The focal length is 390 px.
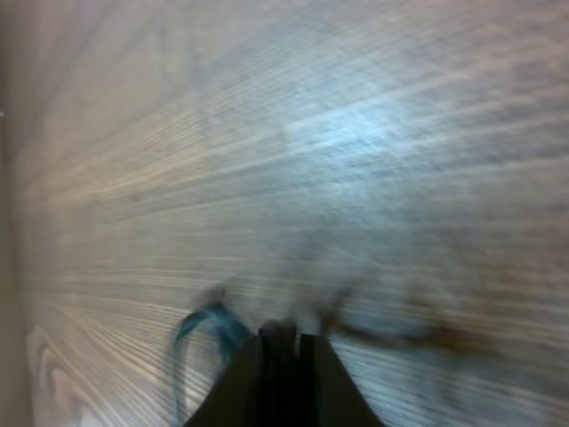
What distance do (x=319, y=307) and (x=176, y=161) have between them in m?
0.136

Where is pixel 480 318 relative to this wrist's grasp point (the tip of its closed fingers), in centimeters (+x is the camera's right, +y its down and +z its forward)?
(5.9, -0.3, 2.0)

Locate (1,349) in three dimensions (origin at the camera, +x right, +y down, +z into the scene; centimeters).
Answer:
(-50.7, 24.3, 68.4)

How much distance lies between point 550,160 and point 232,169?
0.455ft

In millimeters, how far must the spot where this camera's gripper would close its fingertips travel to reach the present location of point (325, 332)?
70

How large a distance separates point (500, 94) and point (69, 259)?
0.461 metres

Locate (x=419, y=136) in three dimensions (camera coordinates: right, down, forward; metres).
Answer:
(0.044, -0.025, 0.125)

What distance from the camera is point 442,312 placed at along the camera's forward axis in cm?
12.3

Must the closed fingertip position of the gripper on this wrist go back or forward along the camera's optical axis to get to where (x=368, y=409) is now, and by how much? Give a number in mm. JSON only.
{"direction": "back", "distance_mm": 35}

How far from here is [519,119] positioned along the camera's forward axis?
103mm

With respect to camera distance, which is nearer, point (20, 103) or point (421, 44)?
point (421, 44)

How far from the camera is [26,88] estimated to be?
53.2cm

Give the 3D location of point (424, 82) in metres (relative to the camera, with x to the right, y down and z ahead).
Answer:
(0.045, -0.042, 0.122)

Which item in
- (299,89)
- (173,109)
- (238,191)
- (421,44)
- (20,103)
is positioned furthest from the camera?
(20,103)

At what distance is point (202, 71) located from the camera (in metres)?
0.213

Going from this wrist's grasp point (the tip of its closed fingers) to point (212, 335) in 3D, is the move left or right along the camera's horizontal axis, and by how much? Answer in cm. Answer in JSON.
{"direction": "left", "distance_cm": 4.2}

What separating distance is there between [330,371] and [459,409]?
0.076m

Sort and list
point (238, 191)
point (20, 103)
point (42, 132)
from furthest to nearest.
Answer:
point (20, 103) → point (42, 132) → point (238, 191)

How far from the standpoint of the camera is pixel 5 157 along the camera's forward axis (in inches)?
27.51

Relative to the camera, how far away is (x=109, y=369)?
1.205 feet

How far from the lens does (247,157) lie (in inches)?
7.47

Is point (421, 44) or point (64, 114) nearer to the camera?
point (421, 44)

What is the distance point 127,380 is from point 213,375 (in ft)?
0.498

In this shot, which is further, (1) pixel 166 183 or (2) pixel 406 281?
(1) pixel 166 183

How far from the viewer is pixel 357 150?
0.467ft

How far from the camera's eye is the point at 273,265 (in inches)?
7.16

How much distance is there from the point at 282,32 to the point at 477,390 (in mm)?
154
